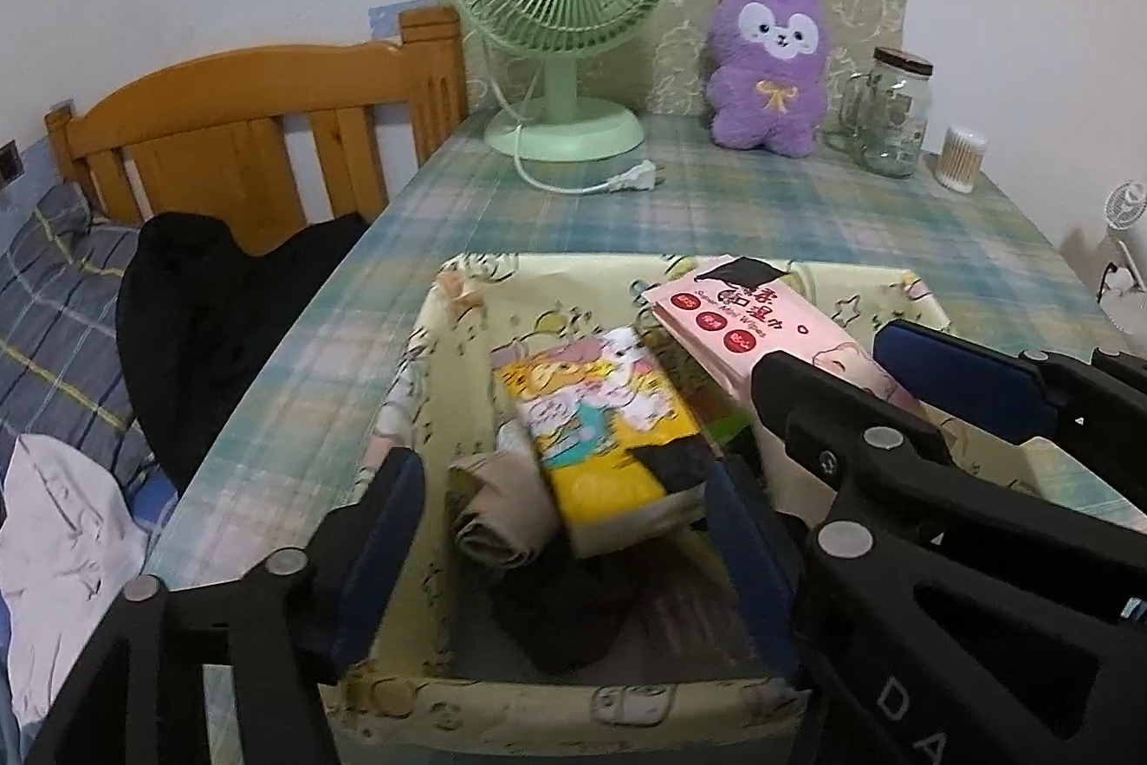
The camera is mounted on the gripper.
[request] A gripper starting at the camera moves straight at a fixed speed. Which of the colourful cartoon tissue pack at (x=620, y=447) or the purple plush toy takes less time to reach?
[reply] the colourful cartoon tissue pack
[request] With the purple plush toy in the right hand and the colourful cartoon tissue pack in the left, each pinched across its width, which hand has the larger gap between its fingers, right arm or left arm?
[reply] right arm
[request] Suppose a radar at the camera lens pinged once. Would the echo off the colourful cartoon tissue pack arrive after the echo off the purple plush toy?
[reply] no
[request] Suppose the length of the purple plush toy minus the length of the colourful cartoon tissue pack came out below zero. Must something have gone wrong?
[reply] yes
